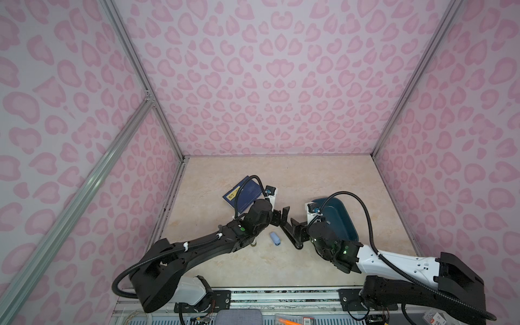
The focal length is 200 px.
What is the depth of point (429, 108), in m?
0.851
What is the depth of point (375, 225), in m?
0.940
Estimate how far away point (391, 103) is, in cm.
100.9
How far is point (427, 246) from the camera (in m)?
0.890
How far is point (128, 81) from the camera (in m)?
0.824
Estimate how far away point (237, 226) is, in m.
0.623
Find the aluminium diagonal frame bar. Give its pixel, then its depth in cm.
(107, 162), 67.3 cm
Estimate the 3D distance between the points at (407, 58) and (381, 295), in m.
0.913
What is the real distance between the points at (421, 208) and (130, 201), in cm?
126.5
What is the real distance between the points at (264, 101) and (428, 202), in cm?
86.9
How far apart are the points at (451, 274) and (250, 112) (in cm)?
95.1
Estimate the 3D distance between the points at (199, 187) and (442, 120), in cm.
113.3
